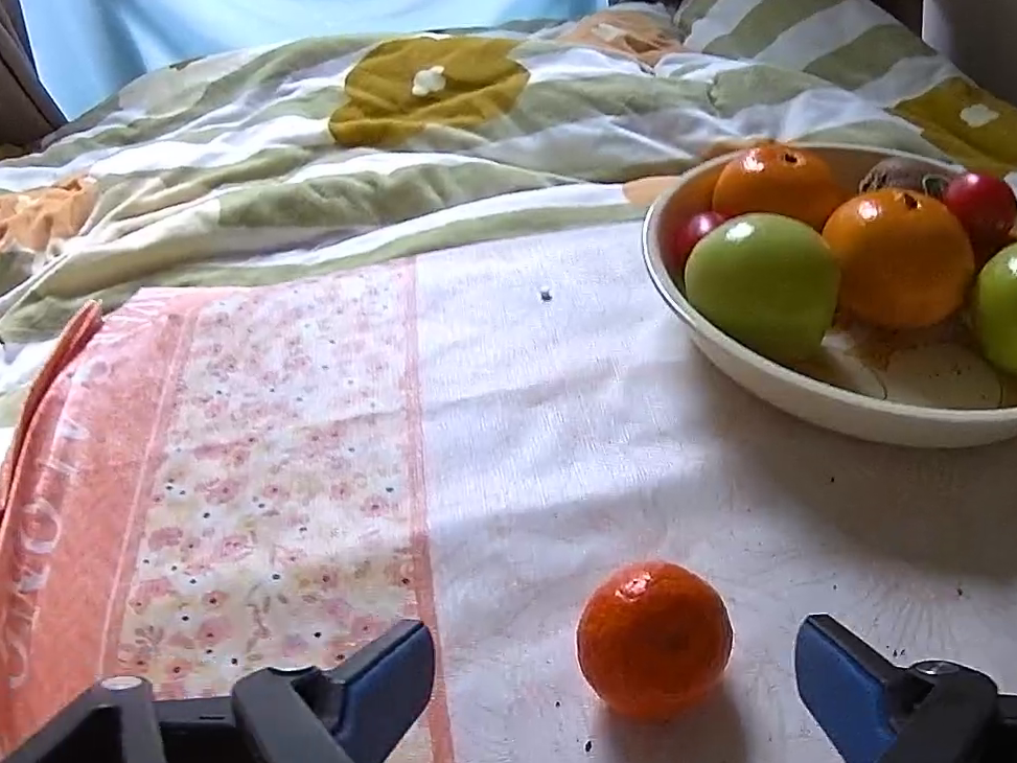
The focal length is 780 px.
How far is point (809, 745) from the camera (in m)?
0.188
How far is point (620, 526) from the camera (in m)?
0.239
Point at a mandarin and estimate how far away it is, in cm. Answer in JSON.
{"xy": [652, 637], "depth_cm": 18.1}
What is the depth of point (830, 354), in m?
0.284
